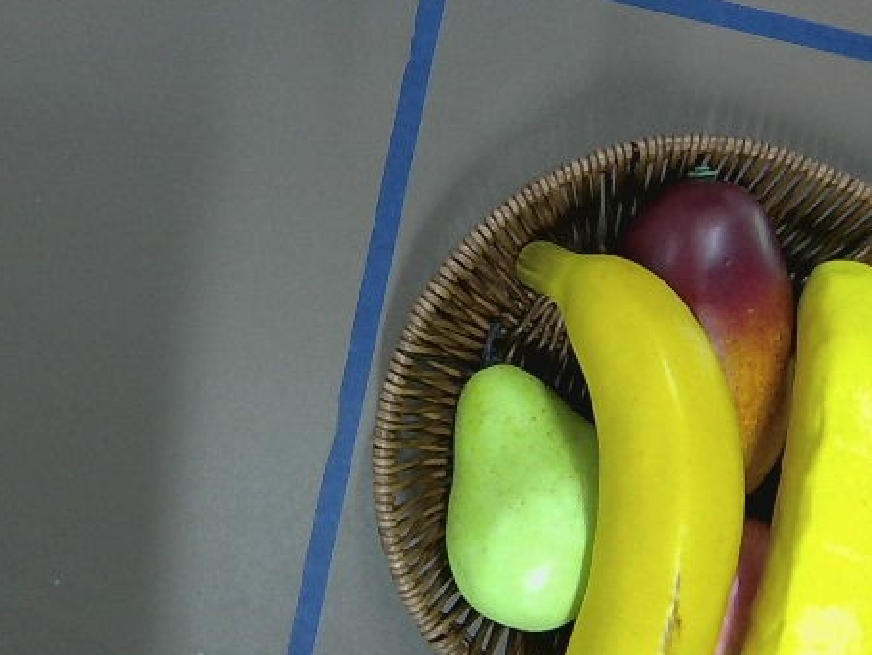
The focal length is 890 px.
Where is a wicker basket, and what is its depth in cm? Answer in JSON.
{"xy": [830, 216], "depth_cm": 33.3}
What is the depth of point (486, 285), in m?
0.327
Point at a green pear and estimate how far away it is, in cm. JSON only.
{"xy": [523, 500], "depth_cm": 29.3}
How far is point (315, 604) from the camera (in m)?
0.360
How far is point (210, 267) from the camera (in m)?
0.343
